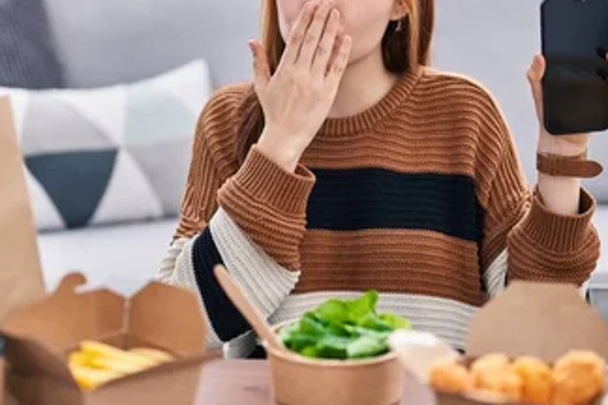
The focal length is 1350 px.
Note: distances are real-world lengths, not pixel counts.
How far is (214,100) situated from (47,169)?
70 cm

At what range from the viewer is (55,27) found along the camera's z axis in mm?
2474

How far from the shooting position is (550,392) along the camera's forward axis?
99cm

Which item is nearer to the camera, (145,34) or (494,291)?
(494,291)

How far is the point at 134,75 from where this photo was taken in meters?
2.46

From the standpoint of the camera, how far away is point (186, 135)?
2.31 meters

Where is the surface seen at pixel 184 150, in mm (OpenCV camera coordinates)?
(-204, -88, 2303)

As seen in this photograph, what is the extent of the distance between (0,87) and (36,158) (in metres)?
0.20

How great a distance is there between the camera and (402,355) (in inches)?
41.0

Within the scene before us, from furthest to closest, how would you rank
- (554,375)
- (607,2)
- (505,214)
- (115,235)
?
1. (115,235)
2. (505,214)
3. (607,2)
4. (554,375)

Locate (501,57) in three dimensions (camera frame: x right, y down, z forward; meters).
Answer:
(0.36, -0.27, 2.49)

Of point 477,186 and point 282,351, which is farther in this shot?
point 477,186

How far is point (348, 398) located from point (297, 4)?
0.51 meters

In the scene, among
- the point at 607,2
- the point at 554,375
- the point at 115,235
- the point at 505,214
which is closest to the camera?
the point at 554,375

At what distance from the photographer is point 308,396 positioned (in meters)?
1.11

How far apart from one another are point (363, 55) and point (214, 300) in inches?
12.9

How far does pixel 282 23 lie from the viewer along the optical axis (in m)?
1.48

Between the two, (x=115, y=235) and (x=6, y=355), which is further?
(x=115, y=235)

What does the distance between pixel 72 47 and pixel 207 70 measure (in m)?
0.26

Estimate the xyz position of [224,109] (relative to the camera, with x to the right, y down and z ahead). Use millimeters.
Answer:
(-94, -110, 1591)

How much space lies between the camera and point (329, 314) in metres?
1.16

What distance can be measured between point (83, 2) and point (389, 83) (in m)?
1.07

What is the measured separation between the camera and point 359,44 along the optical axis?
1.49m
